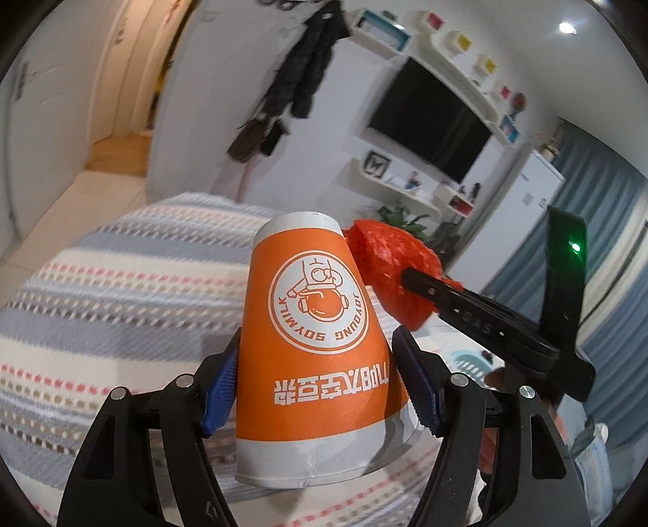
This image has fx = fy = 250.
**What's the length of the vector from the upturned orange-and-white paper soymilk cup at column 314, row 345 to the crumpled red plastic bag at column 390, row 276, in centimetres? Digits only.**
13

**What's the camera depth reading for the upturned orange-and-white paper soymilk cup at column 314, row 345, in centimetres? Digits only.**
9

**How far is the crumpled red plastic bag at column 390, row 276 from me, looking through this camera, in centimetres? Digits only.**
20

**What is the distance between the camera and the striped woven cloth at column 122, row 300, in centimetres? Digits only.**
19

